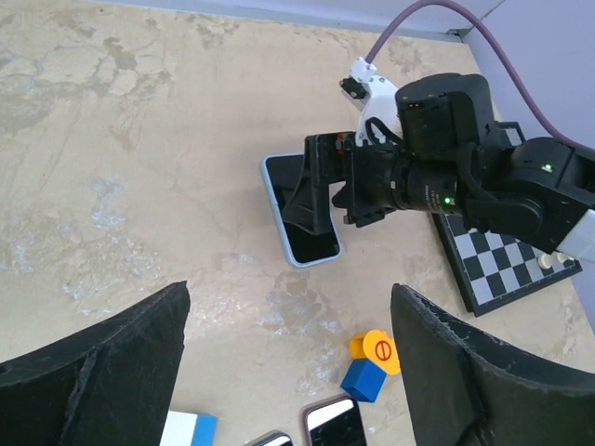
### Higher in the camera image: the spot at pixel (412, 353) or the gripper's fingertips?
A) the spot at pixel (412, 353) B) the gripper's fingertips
B

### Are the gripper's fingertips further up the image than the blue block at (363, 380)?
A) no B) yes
B

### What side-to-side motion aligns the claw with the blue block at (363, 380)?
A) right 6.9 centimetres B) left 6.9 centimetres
A

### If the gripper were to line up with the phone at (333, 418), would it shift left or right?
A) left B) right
B

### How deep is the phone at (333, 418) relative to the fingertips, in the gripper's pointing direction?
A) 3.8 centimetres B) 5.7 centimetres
B

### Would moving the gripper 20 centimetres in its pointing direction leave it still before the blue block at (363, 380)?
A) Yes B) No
B

